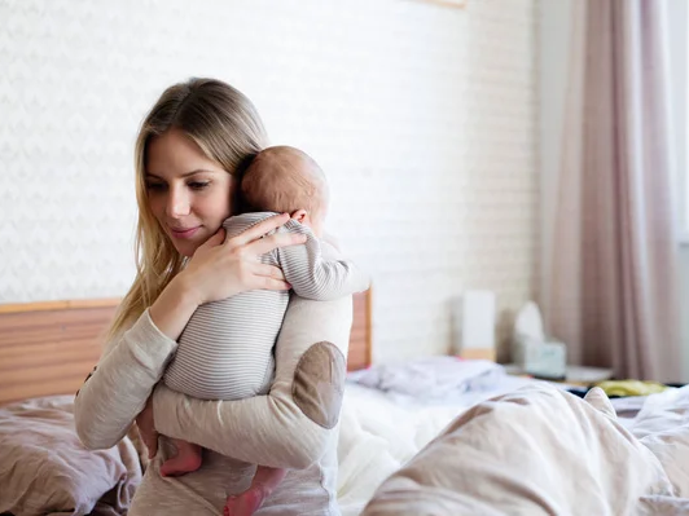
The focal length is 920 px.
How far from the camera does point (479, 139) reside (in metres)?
3.87

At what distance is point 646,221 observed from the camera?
11.9 ft

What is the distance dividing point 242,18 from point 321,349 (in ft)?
6.72

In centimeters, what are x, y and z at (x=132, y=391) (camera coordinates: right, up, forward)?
(-30, -19, 130)

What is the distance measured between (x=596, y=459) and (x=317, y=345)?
15.6 inches

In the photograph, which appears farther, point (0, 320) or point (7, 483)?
point (0, 320)

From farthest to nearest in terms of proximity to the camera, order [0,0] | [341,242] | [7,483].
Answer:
[341,242]
[0,0]
[7,483]

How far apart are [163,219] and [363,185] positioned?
2.03 metres

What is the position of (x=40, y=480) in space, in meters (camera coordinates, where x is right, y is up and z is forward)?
(-0.62, -0.46, 1.89)

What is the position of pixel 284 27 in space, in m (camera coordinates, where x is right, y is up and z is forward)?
(-0.21, 0.80, 3.20)

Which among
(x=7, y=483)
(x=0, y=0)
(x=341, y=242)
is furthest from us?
(x=341, y=242)

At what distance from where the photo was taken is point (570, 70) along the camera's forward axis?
3849 millimetres

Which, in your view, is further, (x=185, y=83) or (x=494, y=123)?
(x=494, y=123)

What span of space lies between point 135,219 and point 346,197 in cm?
86

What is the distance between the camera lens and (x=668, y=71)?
141 inches

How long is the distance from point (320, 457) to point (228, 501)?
150mm

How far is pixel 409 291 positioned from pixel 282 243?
7.60ft

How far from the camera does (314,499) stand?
4.42ft

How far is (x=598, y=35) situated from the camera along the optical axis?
3.77 m

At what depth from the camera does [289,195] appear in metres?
1.42

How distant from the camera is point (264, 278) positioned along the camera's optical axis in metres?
1.32

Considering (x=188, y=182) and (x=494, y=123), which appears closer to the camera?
(x=188, y=182)

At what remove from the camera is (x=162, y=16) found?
289 cm
